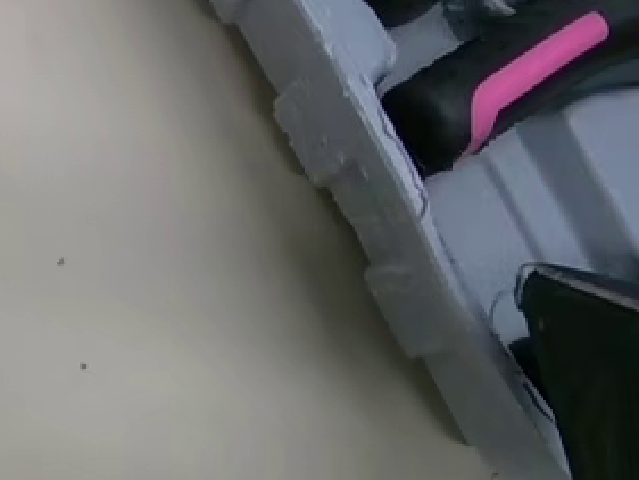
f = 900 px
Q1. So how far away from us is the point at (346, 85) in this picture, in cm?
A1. 10.3 centimetres

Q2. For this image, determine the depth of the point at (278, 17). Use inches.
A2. 4.2 inches

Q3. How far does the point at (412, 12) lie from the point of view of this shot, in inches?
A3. 4.9 inches

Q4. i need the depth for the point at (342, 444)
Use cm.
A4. 11.5 centimetres

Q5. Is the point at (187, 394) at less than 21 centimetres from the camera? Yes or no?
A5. Yes

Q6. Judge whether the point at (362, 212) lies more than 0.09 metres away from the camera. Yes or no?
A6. Yes

